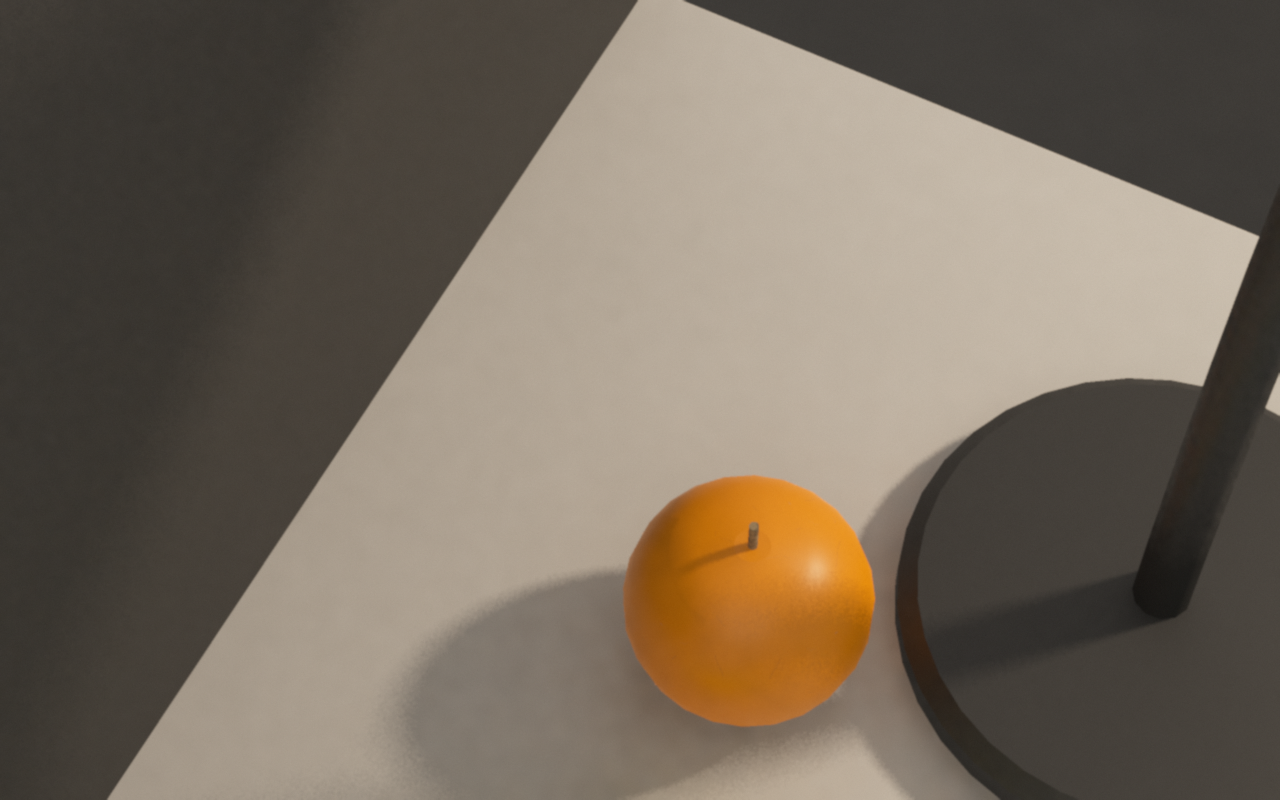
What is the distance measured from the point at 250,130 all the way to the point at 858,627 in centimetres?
19.9

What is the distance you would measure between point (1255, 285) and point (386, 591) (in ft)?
0.863

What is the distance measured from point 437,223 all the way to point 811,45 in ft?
3.361

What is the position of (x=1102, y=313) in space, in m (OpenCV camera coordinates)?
(0.132, -0.025, 0.816)

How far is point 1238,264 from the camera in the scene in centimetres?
82.5

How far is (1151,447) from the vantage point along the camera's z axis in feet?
2.534

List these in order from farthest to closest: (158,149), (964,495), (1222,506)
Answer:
(964,495), (1222,506), (158,149)

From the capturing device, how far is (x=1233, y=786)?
0.722 meters

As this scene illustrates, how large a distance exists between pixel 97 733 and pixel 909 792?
208 mm

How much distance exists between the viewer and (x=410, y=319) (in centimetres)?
80.2

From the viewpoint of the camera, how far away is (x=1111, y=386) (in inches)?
30.80

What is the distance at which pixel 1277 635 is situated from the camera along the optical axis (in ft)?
2.439

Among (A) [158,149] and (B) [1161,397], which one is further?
(B) [1161,397]

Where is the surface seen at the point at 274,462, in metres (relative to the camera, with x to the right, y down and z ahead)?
(-0.096, 0.016, 0.749)

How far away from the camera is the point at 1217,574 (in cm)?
75.3

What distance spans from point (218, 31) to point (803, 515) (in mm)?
201

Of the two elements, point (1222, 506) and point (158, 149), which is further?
point (1222, 506)

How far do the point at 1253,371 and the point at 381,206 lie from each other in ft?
0.767

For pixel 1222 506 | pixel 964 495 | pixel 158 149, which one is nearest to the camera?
pixel 158 149

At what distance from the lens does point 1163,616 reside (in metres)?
0.745

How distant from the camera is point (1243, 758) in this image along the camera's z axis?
725 millimetres

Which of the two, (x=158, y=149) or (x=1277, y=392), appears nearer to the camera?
(x=158, y=149)

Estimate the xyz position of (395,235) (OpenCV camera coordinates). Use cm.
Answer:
(-6.5, -4.4, 76.3)
